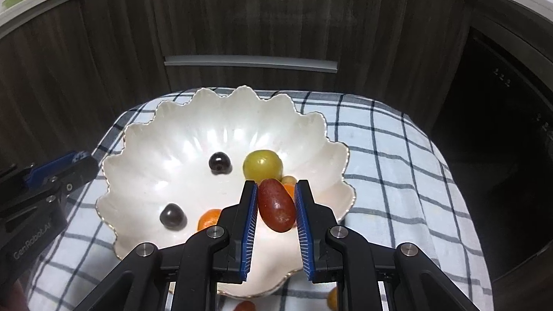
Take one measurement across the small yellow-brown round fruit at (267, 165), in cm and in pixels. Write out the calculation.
Physical span ≈ 4.6 cm
Opposite edges: (242, 169), (282, 164)
Span in the image = √((282 - 242)² + (169 - 164)²) = 40 px
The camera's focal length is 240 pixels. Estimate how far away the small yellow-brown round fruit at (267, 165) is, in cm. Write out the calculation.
Depth = focal length · physical span / span in the image = 240 · 4.6 / 40 = 27.6 cm
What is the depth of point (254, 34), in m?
0.666
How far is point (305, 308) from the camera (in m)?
0.177
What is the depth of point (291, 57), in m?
0.702
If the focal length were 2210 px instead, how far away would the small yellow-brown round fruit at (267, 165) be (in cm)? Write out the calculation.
Depth = focal length · physical span / span in the image = 2210 · 4.6 / 40 = 254.2 cm
